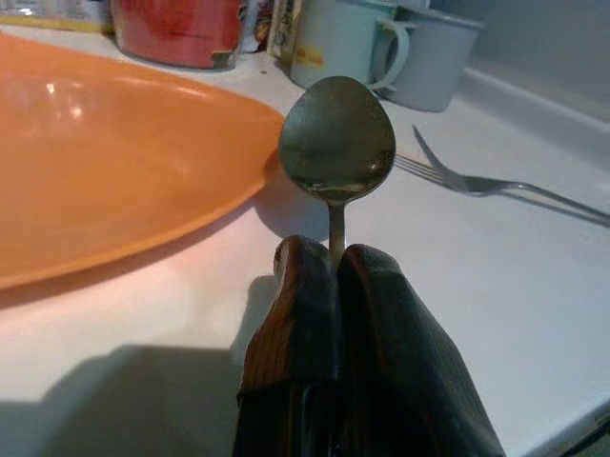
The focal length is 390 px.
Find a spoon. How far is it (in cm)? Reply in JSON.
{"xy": [337, 143], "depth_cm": 14.0}
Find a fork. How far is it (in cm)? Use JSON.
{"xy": [477, 186], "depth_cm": 24.2}
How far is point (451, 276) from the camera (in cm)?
16.2
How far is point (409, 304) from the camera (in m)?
0.070
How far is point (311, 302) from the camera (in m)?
0.070
